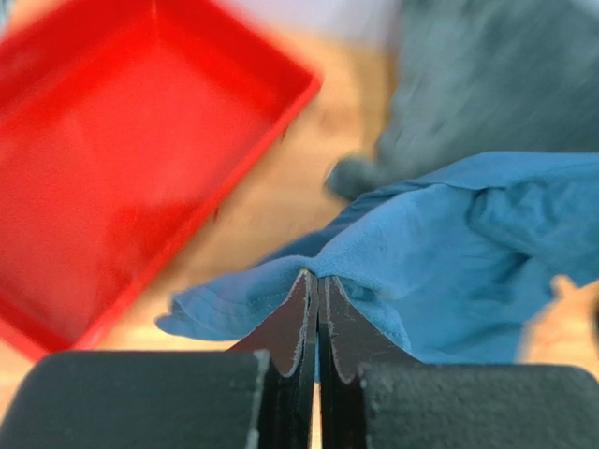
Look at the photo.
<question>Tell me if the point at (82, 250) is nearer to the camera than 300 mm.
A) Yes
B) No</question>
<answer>B) No</answer>
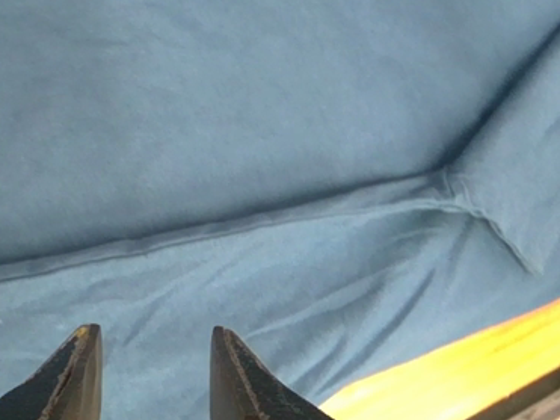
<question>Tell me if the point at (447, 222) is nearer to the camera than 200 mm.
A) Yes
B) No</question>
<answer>B) No</answer>
